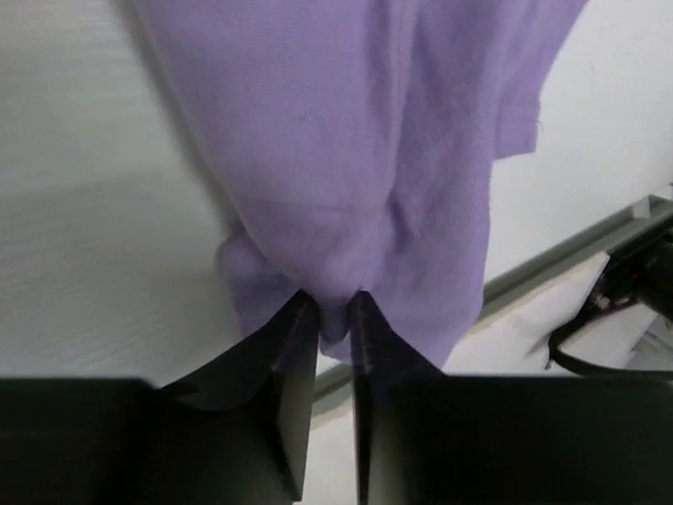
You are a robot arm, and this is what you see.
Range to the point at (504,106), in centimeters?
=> 17.6 cm
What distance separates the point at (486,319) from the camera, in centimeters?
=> 28.8 cm
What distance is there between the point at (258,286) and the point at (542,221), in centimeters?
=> 18.0 cm
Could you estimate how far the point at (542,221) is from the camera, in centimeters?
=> 26.3 cm
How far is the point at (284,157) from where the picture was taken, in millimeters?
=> 122 mm
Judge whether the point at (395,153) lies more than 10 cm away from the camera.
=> yes
